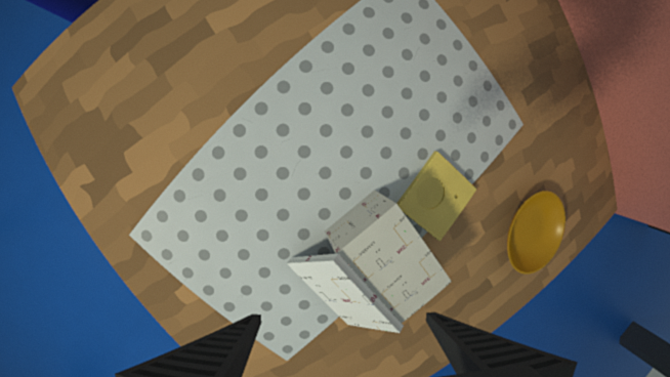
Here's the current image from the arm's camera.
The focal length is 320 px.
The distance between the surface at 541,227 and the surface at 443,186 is 21.5 cm.
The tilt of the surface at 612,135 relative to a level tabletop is 90 degrees.
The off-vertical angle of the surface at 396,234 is 90 degrees.
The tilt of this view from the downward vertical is 15 degrees.
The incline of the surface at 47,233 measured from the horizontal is 0 degrees.
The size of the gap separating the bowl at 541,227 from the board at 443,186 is 7.4 cm.
